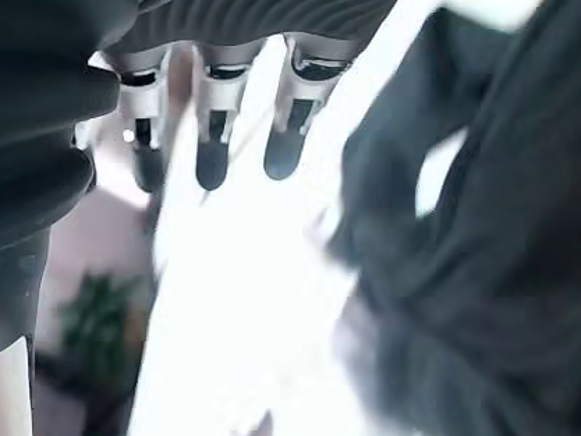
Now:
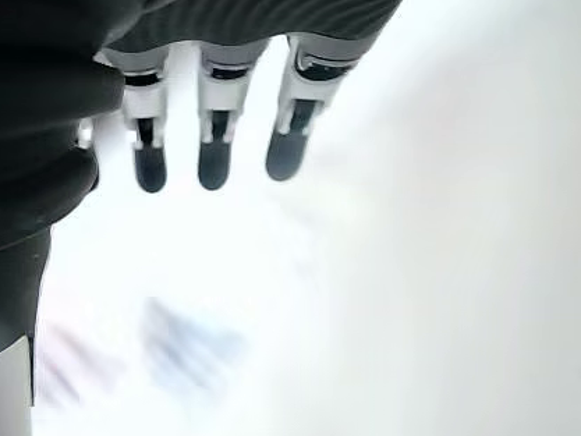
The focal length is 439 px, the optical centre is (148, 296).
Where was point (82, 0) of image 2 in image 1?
on the gripper
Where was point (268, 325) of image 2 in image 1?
out of view
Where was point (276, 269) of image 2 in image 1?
out of view
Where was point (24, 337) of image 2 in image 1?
on the gripper
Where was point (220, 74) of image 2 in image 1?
on the gripper
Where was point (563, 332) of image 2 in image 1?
out of view
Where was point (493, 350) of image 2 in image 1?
out of view
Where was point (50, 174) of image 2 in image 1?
on the gripper
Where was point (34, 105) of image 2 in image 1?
on the gripper
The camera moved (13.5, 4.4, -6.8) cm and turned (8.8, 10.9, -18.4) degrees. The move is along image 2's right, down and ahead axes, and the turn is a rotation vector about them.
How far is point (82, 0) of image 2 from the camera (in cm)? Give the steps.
Match in image 1: it moves with the camera, so can't triangulate
Depth ~ 5.4 cm
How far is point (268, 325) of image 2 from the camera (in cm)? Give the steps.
Match in image 1: out of view, so can't triangulate
Depth ~ 31.5 cm
